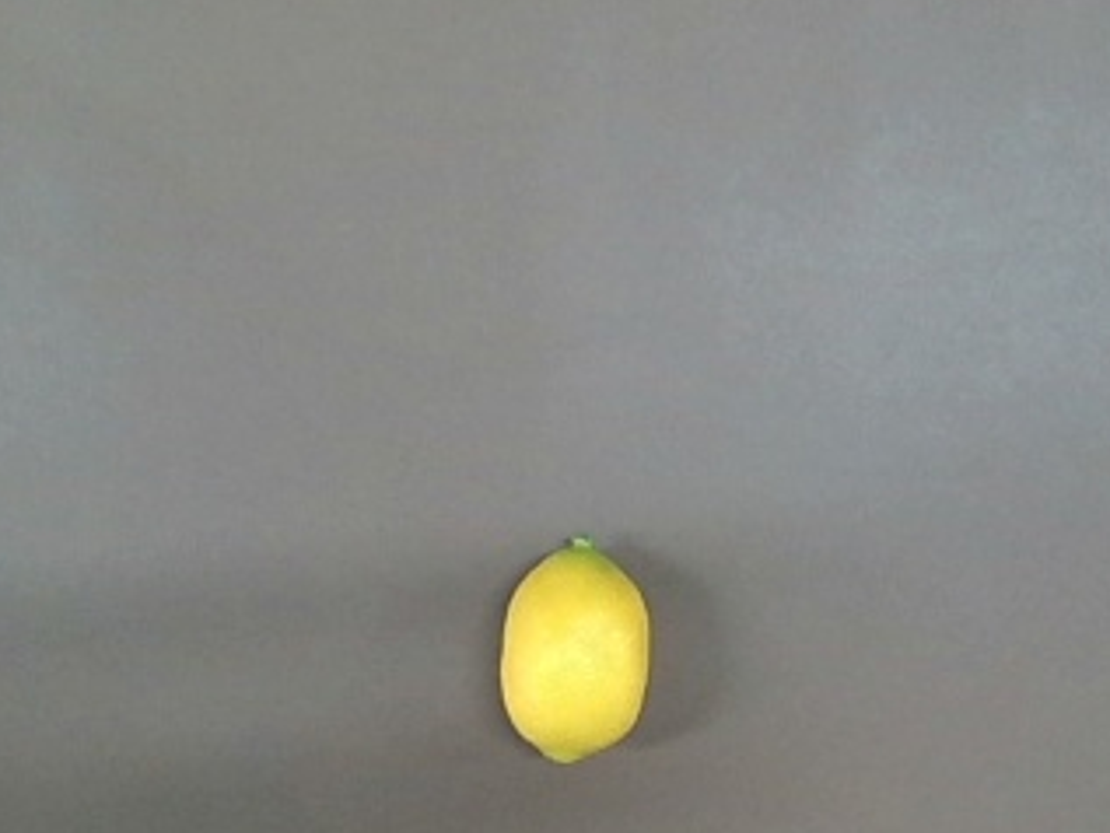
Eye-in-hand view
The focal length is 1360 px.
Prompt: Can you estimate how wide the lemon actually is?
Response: roughly 56mm

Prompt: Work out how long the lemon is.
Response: close to 89mm

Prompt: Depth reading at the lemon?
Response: 527mm from the camera.

